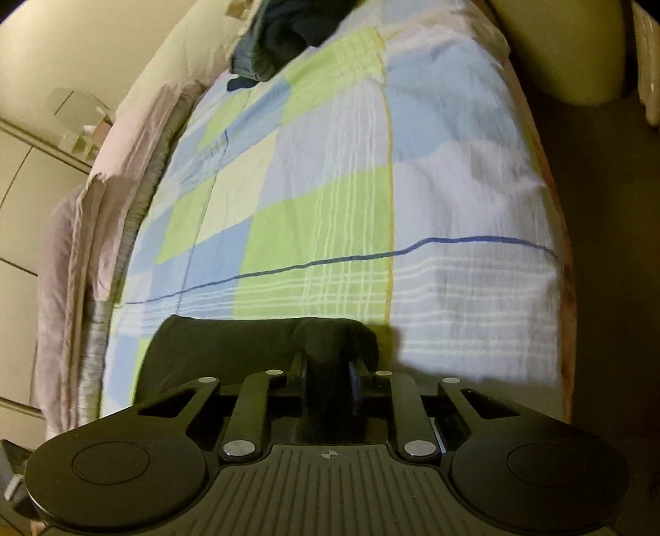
<question>How much farther from the viewer is the spot at (x=266, y=153) than the spot at (x=315, y=135)? Give it in centimeters. Round it. Return JSON.</question>
<answer>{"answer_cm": 7}</answer>
<question>Pick the farther one: the spot at (x=315, y=292) or the spot at (x=182, y=41). Return JSON.</question>
<answer>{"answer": "spot at (x=182, y=41)"}</answer>
<question>does the camera sit more than 35cm from the spot at (x=134, y=244)
Return JSON.</question>
<answer>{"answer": true}</answer>
<question>Compare the depth of the spot at (x=273, y=95) and the spot at (x=544, y=228); which is closer to the camera? Return JSON.</question>
<answer>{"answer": "spot at (x=544, y=228)"}</answer>
<question>how far between the spot at (x=182, y=41) and the spot at (x=544, y=228)
Give it in centimeters. Round it. Return JSON.</question>
<answer>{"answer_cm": 114}</answer>
